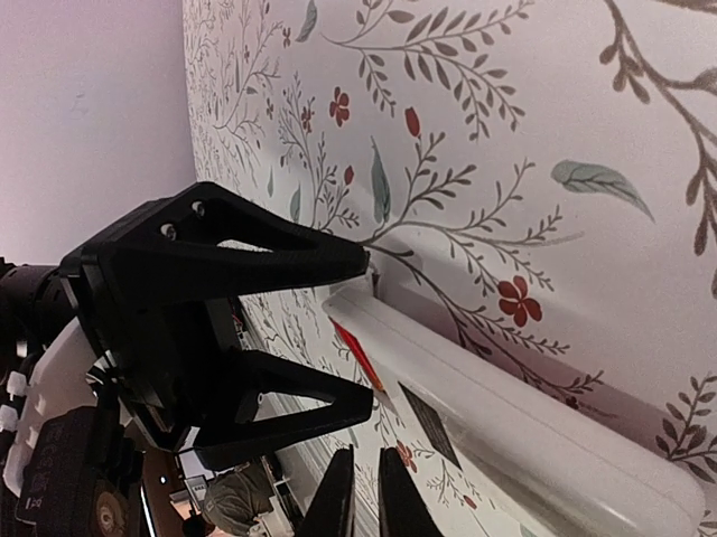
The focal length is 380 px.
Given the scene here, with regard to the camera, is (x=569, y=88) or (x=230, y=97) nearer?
(x=569, y=88)

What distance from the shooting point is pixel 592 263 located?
73 millimetres

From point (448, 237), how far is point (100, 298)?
0.375ft

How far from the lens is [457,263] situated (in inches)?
4.44

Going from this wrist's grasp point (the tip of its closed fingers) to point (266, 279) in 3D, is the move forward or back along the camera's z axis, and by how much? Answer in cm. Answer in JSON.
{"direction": "forward", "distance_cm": 1.8}

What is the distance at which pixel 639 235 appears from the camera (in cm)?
6.1

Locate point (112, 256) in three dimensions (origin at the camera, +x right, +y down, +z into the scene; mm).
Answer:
(-74, -3, 98)

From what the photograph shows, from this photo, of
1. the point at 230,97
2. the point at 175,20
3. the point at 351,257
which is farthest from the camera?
the point at 175,20

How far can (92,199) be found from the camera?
0.598 m

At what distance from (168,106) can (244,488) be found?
8.889 feet

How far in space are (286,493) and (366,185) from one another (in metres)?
0.853

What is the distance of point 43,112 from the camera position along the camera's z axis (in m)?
0.479

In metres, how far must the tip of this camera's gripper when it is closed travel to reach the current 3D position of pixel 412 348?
0.035

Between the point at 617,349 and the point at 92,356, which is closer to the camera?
the point at 617,349

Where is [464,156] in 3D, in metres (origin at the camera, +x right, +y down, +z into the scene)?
(0.028, -0.030, 0.098)

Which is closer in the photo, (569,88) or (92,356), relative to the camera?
(569,88)

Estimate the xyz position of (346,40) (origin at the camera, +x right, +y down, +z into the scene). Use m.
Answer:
(-0.005, -0.087, 0.130)

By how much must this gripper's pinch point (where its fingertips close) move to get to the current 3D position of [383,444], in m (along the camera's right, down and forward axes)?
(0.012, 0.048, 0.107)

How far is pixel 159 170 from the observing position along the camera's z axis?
64.2 centimetres

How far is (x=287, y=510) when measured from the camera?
2.621ft

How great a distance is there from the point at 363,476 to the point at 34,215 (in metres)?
0.738

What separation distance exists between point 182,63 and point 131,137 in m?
0.162

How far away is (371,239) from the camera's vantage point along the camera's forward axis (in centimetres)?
15.4

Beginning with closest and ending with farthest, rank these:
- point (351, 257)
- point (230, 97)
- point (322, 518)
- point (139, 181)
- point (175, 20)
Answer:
point (322, 518) < point (351, 257) < point (230, 97) < point (175, 20) < point (139, 181)

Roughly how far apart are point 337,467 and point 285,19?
0.202 metres

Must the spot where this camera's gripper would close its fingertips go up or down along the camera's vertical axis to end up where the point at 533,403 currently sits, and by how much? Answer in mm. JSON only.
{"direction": "up", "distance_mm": 24}

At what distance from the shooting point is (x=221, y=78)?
12.61 inches
